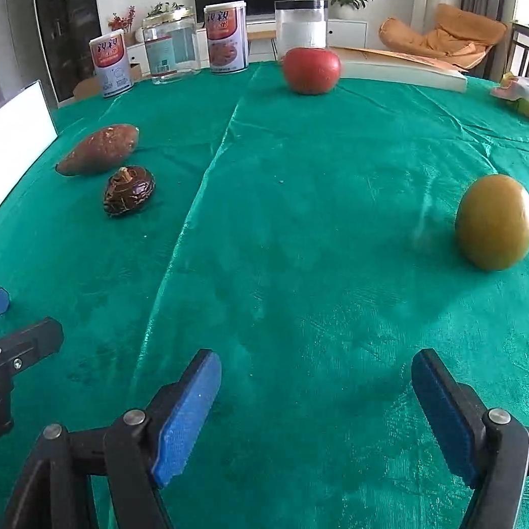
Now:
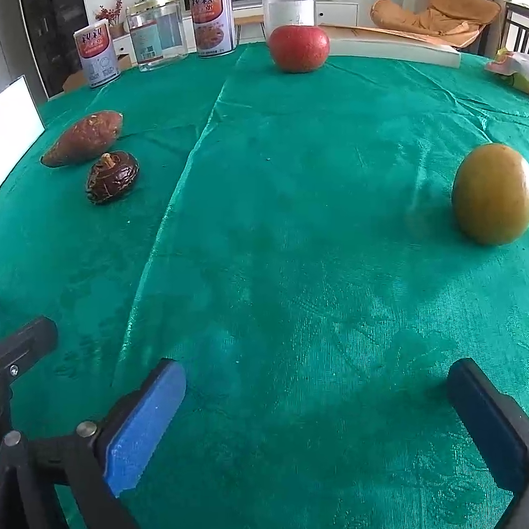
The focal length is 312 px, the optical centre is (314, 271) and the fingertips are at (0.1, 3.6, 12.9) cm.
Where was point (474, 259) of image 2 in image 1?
[475, 284]
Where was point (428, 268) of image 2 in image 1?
[431, 291]
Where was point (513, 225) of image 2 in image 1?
[512, 252]
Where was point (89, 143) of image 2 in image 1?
[105, 155]
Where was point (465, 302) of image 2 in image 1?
[465, 325]
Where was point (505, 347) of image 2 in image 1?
[501, 366]
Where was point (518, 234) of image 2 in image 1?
[517, 260]
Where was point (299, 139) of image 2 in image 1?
[311, 162]
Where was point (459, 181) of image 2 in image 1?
[463, 209]
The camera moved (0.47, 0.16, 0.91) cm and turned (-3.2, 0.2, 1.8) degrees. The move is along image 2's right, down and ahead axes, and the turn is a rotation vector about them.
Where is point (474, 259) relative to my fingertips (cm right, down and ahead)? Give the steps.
Match in image 1: (475, 284)
Lens distortion: too large to triangulate
Estimated depth ≈ 14.3 cm
Right of the camera ≈ 8.1 cm
Down from the camera ≈ -0.6 cm
Offset = (right, down, depth) - fingertips = (8.1, -0.6, 14.3) - (0.1, 3.6, 12.9) = (8.0, -4.2, 1.4) cm
Between the fingers? no
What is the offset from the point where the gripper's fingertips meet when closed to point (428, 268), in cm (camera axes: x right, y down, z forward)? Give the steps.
Match in image 1: (431, 291)
Lens distortion: small
With the camera's turn undone = (431, 291) rotated by (3.2, -0.2, -1.8) degrees = (430, 270)
Parallax in x = 430 - 428 = 2 px, too small to triangulate
Estimated depth ≈ 14.1 cm
Right of the camera ≈ 5.4 cm
Down from the camera ≈ -0.2 cm
Offset = (right, down, depth) - fingertips = (5.4, -0.2, 14.1) - (0.1, 3.6, 12.9) = (5.3, -3.8, 1.2) cm
Between the fingers? no
